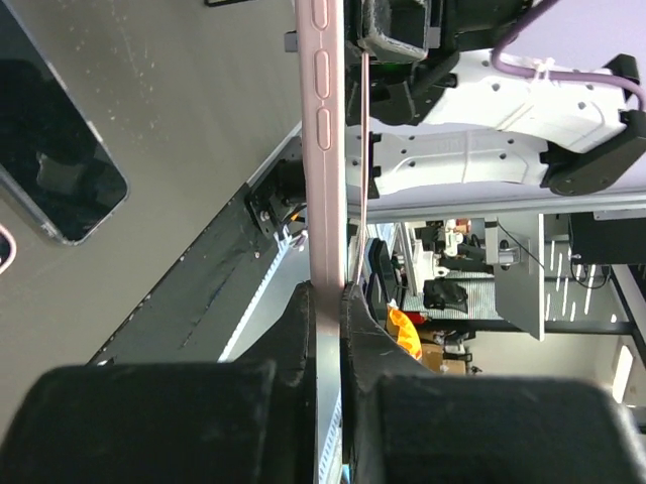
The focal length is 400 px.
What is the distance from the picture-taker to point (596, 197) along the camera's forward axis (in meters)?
0.764

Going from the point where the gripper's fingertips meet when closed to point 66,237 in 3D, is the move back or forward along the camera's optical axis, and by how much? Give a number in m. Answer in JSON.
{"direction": "forward", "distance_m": 0.117}

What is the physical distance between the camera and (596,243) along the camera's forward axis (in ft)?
2.955

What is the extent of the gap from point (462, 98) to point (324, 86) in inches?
10.70

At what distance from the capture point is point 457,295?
4.361 m

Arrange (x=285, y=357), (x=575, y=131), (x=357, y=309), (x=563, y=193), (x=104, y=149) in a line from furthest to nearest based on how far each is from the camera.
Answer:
(x=563, y=193) > (x=575, y=131) > (x=104, y=149) > (x=357, y=309) > (x=285, y=357)

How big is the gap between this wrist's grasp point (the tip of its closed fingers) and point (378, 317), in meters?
0.752

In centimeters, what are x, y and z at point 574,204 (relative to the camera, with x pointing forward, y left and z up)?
(78.0, -49.2, 7.7)

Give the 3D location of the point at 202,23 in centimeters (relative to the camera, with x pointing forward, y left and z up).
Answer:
(42.3, 13.6, 23.7)

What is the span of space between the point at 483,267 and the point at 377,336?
4.431 ft

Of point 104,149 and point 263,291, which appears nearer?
point 104,149

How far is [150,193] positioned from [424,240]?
53.12 inches

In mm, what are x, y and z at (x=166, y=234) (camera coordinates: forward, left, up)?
(363, 150, 8)

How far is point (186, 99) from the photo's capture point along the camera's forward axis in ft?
1.300

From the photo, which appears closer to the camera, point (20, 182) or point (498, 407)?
point (498, 407)

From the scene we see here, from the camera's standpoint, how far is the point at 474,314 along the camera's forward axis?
185.21 inches

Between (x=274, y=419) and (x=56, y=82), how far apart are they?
31.0 centimetres

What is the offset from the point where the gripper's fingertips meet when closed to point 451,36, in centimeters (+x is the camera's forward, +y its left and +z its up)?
(12.3, -8.5, 16.3)

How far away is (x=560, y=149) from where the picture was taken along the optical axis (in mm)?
418

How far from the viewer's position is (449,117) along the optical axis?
35.2 centimetres

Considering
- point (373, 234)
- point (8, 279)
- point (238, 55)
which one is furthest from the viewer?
point (373, 234)

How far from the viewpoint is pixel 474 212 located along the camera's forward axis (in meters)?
0.849

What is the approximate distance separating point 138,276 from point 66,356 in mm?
83

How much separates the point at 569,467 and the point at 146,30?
42.2 cm

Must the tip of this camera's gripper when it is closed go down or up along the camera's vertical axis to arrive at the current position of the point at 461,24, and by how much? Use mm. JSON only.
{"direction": "up", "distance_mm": 163}

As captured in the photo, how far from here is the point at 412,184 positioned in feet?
1.596

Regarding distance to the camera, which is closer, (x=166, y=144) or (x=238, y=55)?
(x=166, y=144)
